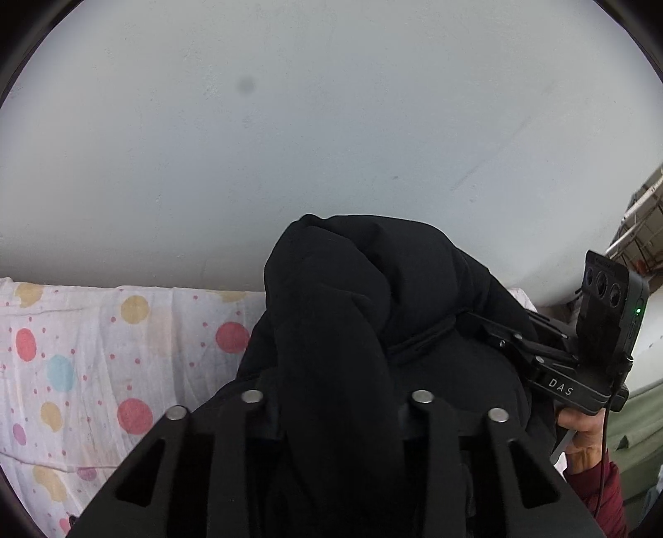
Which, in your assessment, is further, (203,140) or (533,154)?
(533,154)

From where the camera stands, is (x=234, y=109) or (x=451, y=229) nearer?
(x=234, y=109)

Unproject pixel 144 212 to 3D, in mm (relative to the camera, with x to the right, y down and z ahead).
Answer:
(-231, -83, 237)

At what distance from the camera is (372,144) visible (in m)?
0.252

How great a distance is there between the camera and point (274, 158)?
9.48 inches

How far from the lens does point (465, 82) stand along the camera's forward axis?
17.4 cm

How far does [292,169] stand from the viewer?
0.851 ft

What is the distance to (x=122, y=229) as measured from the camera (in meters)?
0.238

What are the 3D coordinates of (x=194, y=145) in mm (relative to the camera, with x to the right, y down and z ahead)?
(-138, -134, 195)

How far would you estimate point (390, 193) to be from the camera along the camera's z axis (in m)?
0.330

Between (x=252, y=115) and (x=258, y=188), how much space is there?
3.63 inches

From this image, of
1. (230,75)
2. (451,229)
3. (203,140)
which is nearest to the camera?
(230,75)

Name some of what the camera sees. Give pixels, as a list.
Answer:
- big black padded jacket (373,298)
- white sheet (83,373)
- dark red sleeve (612,501)

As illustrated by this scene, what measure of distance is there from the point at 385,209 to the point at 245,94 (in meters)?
0.250

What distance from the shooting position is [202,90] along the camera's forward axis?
0.489 feet

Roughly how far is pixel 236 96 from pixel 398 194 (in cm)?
24.4

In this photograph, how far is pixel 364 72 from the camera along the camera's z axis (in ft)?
0.555

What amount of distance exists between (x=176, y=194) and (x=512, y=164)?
0.466 metres
